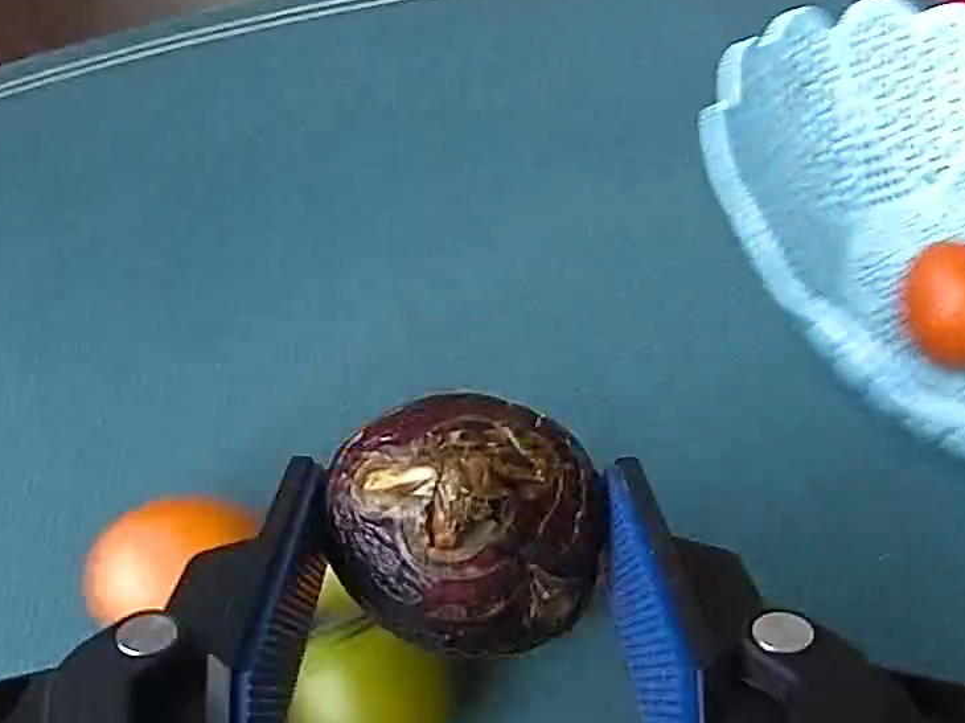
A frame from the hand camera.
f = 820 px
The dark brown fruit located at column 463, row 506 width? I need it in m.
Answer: 0.037m
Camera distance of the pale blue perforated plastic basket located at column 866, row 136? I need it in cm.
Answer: 27.8cm
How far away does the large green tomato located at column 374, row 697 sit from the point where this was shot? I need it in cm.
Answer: 14.7cm
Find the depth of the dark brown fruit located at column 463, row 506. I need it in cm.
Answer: 9.8cm
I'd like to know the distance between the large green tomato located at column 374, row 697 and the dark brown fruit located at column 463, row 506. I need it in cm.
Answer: 7.6cm
